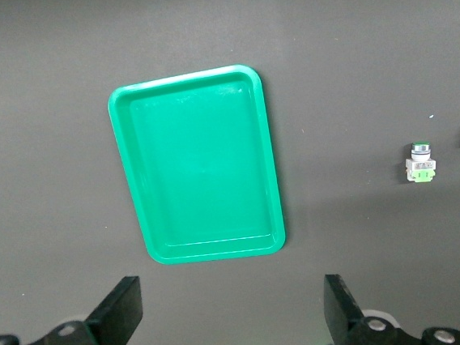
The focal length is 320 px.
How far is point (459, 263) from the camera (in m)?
0.57
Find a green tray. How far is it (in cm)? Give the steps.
Pixel: (192, 131)
Edge pixels: (181, 75), (212, 259)
Size in pixels = sqrt((212 - 181)**2 + (259 - 75)**2) = 187 px
Actual size ~ 33.2 cm
Distance from the camera = focal length * actual size / size in pixels = 320 * 33.2 / 187 = 56.8 cm
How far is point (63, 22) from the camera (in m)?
0.53
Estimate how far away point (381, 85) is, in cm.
50.3
